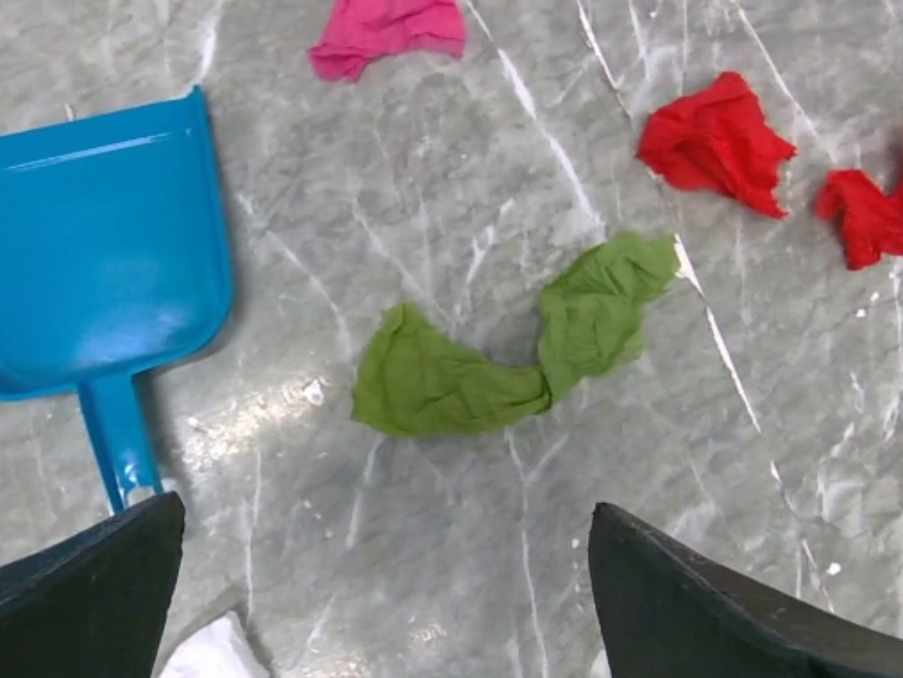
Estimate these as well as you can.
Which of the blue dustpan or the blue handle sits with a smaller gap to the image's upper border?
[1] the blue dustpan
[2] the blue handle
1
If a scanner read this picture from top to bottom, which of the blue dustpan or the blue handle would get scanned last?
[1] the blue dustpan
[2] the blue handle
2
Someone sees this photo reflected in a mirror. Which half, left or right, should they look at to find the blue dustpan?
[1] right
[2] left
1
